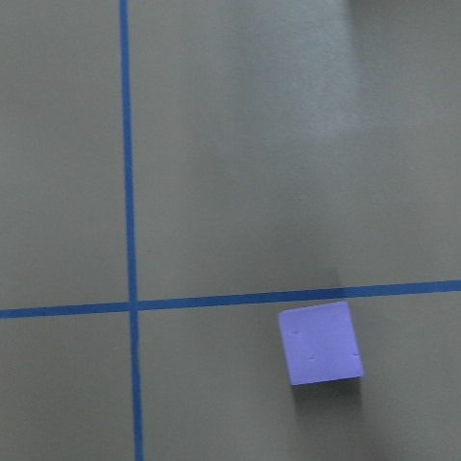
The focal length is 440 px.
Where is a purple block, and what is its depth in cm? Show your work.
Position in the image: (320, 345)
Opposite edges: (313, 306), (327, 381)
Apparent size = sqrt((327 - 313)^2 + (381 - 306)^2) = 76 px
Real size: about 6.7 cm
Distance = focal length * real size / apparent size = 440 * 6.7 / 76 = 38.8 cm
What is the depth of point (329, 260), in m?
0.451
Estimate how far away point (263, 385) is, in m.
0.450
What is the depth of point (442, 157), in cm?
44.1
